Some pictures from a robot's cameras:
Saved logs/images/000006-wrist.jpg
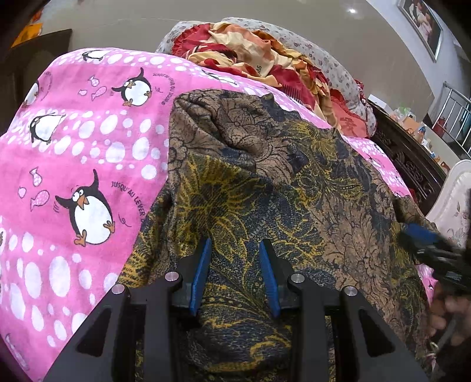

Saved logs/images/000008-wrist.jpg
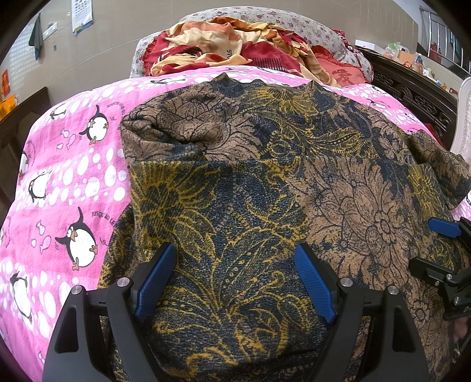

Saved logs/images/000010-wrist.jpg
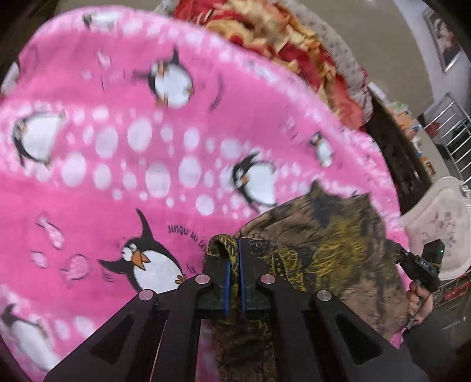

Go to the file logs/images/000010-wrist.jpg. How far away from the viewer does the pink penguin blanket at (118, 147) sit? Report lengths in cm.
Approx. 9.7 cm
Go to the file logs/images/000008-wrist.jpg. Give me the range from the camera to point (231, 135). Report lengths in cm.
Approx. 15.6 cm
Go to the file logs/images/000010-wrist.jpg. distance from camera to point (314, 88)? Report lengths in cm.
Approx. 57.4 cm
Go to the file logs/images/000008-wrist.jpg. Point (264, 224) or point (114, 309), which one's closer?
Point (114, 309)
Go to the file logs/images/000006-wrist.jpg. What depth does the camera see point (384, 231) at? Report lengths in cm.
Approx. 19.3 cm
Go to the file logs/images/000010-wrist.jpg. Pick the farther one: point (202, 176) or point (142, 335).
Point (202, 176)
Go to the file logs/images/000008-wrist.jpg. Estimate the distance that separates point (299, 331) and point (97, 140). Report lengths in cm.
Approx. 24.4 cm
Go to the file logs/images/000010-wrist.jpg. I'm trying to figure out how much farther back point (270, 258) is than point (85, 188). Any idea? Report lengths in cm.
Approx. 4.2 cm
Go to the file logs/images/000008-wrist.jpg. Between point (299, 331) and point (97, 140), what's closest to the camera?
Point (299, 331)
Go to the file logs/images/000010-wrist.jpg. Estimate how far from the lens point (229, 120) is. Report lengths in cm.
Approx. 14.2 cm
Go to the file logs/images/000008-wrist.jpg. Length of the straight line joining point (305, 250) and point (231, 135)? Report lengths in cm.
Approx. 11.4 cm
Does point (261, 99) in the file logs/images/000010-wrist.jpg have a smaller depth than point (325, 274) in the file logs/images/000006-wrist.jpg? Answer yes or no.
No
